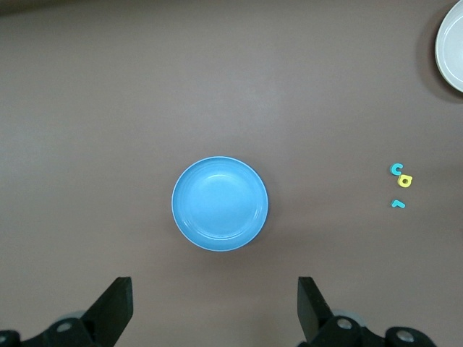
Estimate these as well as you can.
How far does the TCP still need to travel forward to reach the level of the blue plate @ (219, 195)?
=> 0.425 metres
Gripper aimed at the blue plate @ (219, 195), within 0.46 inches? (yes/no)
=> no
